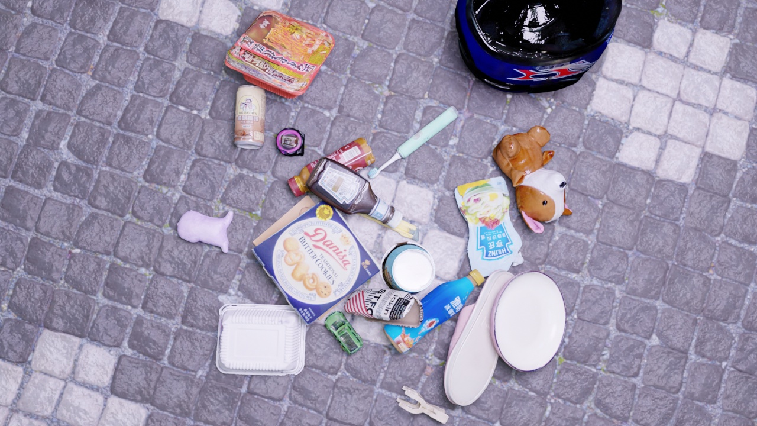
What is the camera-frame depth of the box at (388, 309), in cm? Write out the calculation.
Edges: (345, 303), (423, 313)
Real size parallel to the image plane: about 14.9 cm
Size in the image = sqrt((423 - 345)^2 + (313 - 303)^2) = 79 px
Focal length: about 540 px
Depth = focal length * real size / size in the image = 540 * 14.9 / 79 = 101.8 cm
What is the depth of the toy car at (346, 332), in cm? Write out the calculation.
Edges: (330, 314), (357, 351)
Real size parallel to the image plane: about 9.0 cm
Size in the image = sqrt((357 - 330)^2 + (351 - 314)^2) = 46 px
Depth = focal length * real size / size in the image = 540 * 9.0 / 46 = 105.7 cm
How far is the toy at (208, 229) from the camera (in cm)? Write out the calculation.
Edges: (177, 223), (230, 223)
Real size parallel to the image plane: about 10.6 cm
Size in the image = 230 - 177 = 53 px
Depth = focal length * real size / size in the image = 540 * 10.6 / 53 = 108.0 cm
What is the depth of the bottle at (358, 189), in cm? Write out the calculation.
Edges: (314, 168), (400, 221)
Real size parallel to the image plane: about 19.5 cm
Size in the image = sqrt((400 - 314)^2 + (221 - 168)^2) = 101 px
Depth = focal length * real size / size in the image = 540 * 19.5 / 101 = 104.3 cm
